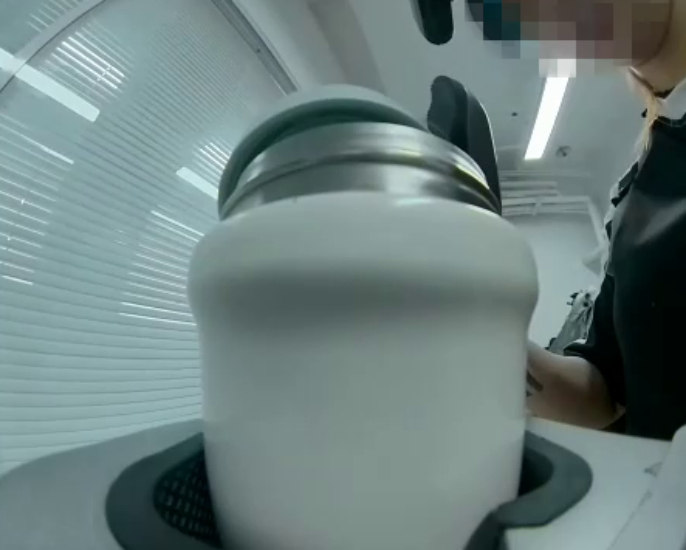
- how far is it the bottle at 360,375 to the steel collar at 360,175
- About 5.8 cm.
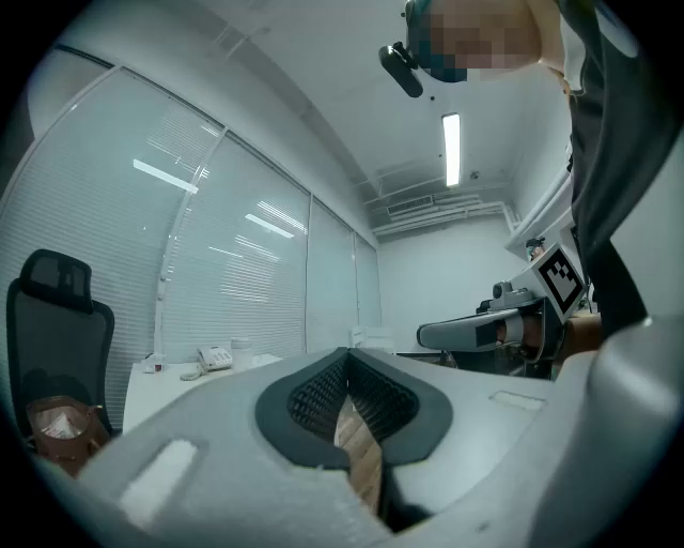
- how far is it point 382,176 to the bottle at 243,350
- About 303.9 cm.
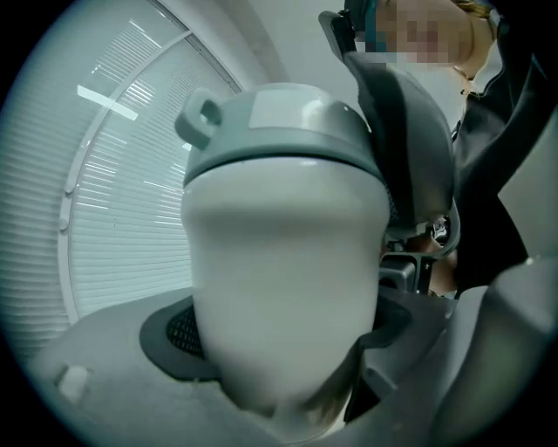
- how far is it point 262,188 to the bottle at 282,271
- About 3.6 cm.
